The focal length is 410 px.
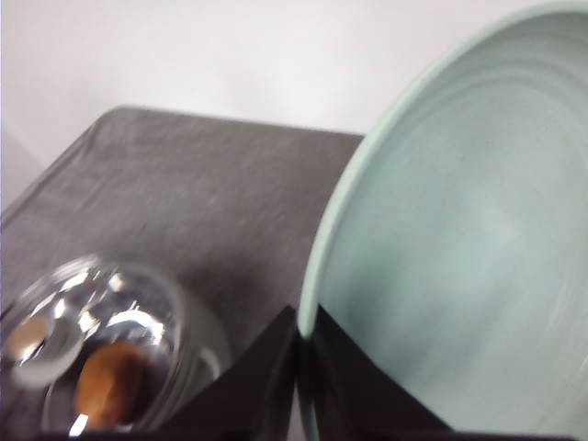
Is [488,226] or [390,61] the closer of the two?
[488,226]

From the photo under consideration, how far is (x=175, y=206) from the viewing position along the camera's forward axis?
2.350 ft

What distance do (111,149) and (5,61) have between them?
484 millimetres

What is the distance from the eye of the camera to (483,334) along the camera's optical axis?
0.178 metres

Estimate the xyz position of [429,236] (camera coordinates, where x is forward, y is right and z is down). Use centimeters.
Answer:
(15.5, 4.7, 0.6)

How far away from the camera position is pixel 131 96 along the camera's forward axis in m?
0.943

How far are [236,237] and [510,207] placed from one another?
50.7 cm

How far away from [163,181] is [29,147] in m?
0.685

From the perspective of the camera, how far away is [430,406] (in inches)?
6.52

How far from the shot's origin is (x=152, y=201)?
2.419 feet

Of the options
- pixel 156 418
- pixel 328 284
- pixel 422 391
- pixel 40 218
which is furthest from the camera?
pixel 40 218

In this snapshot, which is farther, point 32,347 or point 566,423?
point 32,347

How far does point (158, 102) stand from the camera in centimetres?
91.8

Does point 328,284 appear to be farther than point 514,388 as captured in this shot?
No

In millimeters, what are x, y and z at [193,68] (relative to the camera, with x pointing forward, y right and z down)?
(788, -205, -285)

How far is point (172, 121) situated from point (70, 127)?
0.472 m

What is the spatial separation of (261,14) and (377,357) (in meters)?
0.611

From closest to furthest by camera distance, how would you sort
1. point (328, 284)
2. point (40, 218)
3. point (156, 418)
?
1. point (328, 284)
2. point (156, 418)
3. point (40, 218)

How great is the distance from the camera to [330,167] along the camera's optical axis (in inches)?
27.00

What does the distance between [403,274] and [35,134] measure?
148.4 centimetres

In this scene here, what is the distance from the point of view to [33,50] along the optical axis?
0.974 metres

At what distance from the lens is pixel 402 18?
543 millimetres

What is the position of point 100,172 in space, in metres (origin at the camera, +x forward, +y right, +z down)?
(0.830, -0.401, -0.094)
